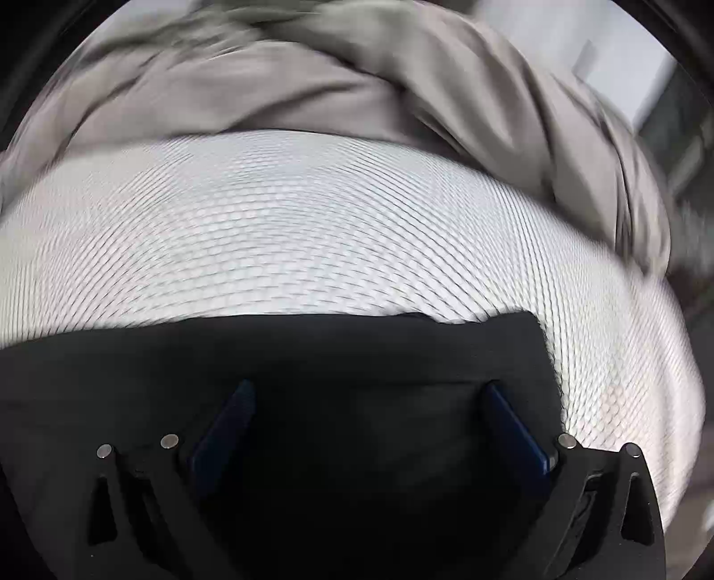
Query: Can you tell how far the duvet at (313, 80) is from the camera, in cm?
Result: 27.1 centimetres
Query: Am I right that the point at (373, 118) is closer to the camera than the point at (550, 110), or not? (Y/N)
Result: N
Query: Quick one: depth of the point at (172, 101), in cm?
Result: 24.5 centimetres
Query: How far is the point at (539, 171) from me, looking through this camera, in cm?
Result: 28.4 centimetres
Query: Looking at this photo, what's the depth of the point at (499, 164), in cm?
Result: 31.3 centimetres
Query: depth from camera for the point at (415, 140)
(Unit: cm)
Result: 33.8 centimetres
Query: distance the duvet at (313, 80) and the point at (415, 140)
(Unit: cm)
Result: 16.9 centimetres
